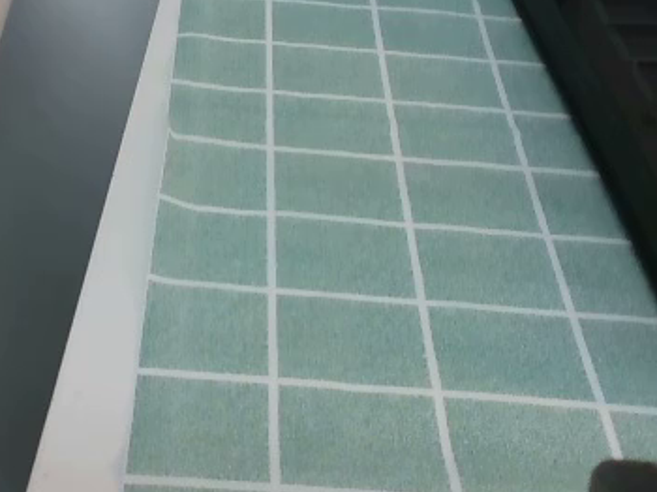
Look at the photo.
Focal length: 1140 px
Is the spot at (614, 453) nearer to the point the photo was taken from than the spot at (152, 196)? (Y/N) Y
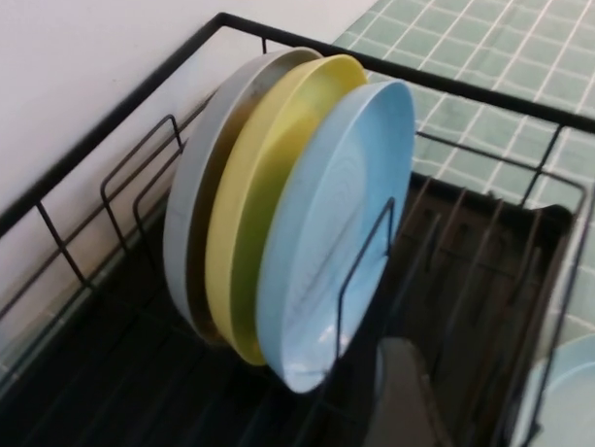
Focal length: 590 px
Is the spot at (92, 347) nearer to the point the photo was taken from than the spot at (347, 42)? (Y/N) Y
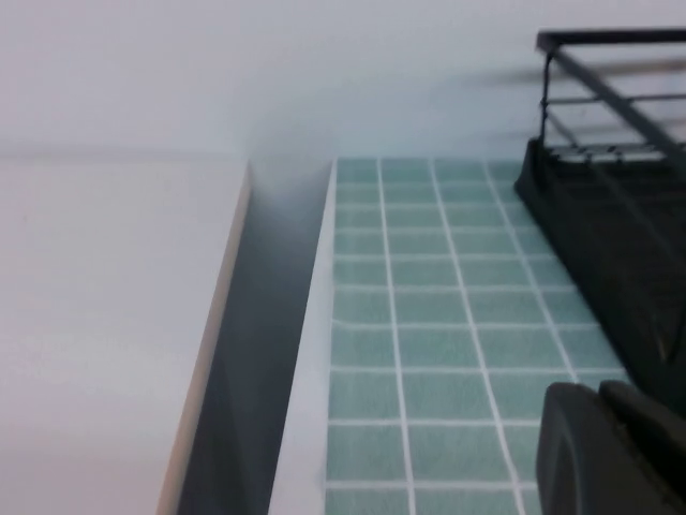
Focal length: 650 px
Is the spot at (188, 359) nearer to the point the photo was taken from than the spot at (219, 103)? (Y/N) Y
